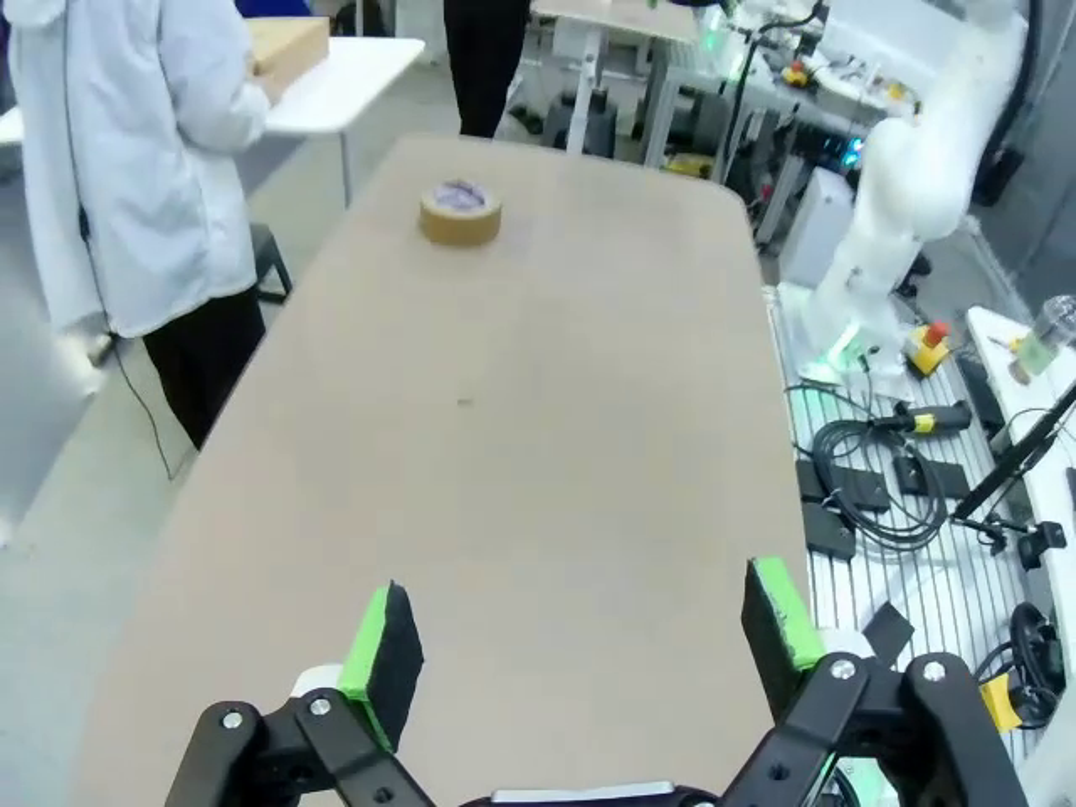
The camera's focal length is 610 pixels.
(1) From the camera's view, which way should the tape roll seen at (461, 210) be slid if it is meant to get closer to the white coat sleeve seen at (222, 110) sideways: right or left?
Solution: left
(2) Should a gripper that must stay clear of the tape roll seen at (461, 210) avoid moving left from the white coat sleeve seen at (222, 110), as seen by the camera?
Solution: no
